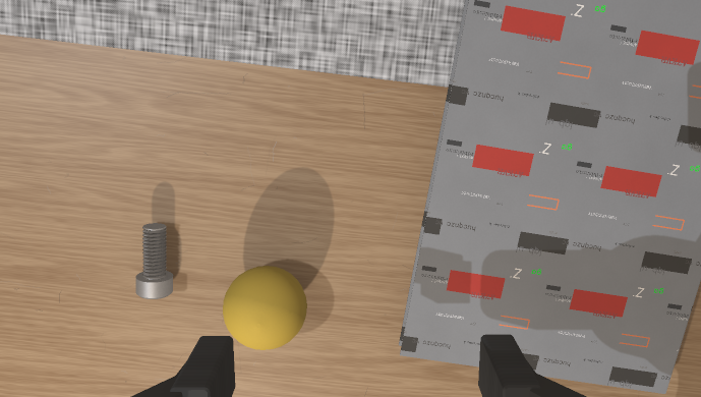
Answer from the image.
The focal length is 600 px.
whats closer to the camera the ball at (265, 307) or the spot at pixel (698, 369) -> Closer: the ball at (265, 307)
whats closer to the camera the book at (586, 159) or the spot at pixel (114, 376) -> Closer: the book at (586, 159)
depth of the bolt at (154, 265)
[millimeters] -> Looks like 316 mm.
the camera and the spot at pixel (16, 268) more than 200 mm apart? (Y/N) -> Y
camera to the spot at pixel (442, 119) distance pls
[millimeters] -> Approximately 309 mm.
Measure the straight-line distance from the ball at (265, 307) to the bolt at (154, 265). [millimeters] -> Estimated: 68 mm.
